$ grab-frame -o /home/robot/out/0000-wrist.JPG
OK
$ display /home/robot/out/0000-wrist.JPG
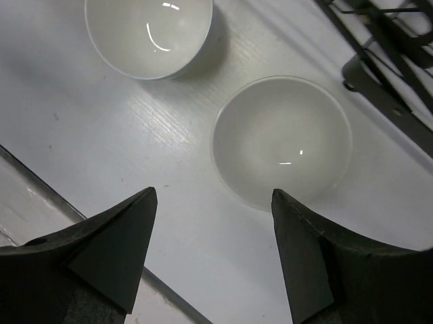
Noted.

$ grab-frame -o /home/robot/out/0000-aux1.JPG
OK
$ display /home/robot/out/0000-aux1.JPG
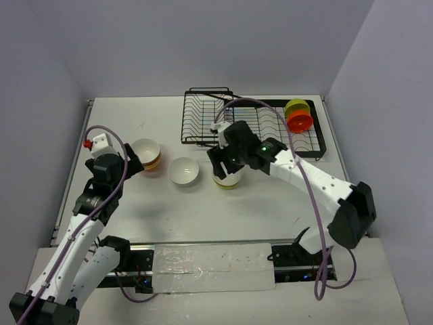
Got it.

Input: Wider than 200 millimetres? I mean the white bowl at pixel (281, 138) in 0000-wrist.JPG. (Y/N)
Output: N.
